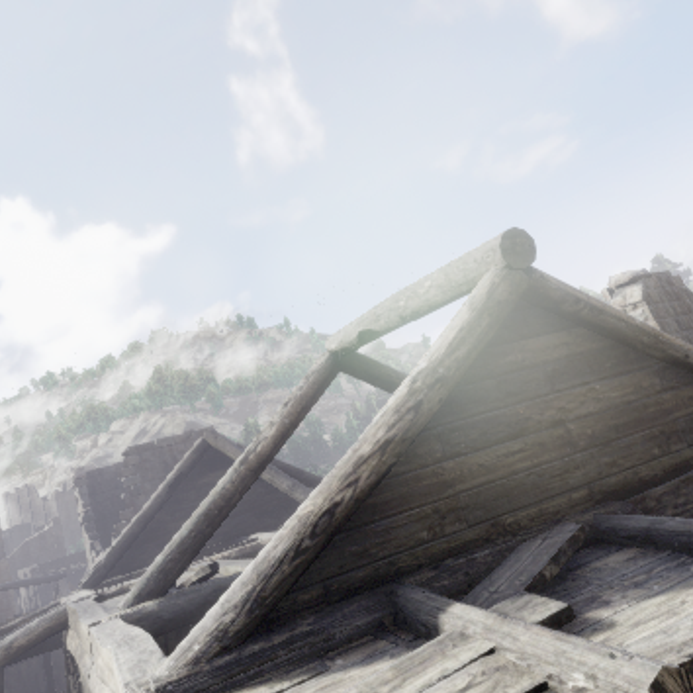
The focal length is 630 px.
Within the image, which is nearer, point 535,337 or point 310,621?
point 310,621

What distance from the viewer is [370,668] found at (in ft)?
15.3

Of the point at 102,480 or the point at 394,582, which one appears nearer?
the point at 394,582

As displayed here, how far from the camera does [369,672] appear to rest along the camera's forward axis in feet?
15.1

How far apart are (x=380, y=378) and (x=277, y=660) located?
6940 mm

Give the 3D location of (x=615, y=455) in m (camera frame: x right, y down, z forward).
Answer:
(2.65, 1.05, 7.13)

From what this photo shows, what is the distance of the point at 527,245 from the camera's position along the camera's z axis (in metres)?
6.87

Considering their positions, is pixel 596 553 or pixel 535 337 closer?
pixel 596 553

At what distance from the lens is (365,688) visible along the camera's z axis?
4269 millimetres

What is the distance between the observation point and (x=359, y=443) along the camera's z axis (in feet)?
19.1

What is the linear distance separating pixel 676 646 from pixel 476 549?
2039mm

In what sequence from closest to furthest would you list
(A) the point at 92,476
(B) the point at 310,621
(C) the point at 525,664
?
(C) the point at 525,664, (B) the point at 310,621, (A) the point at 92,476

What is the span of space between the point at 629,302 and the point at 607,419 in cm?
643

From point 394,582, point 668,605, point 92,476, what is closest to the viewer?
point 668,605

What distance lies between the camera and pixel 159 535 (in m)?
17.9

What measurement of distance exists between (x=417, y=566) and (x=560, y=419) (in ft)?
7.30

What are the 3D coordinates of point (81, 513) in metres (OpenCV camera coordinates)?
(-12.66, 7.88, 29.02)

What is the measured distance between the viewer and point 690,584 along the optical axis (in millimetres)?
5141

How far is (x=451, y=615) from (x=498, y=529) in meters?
1.55

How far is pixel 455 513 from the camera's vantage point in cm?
609

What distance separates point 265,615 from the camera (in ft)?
16.5

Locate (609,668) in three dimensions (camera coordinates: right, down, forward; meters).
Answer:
(1.32, 1.66, 3.80)

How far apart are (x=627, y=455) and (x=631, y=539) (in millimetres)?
1224
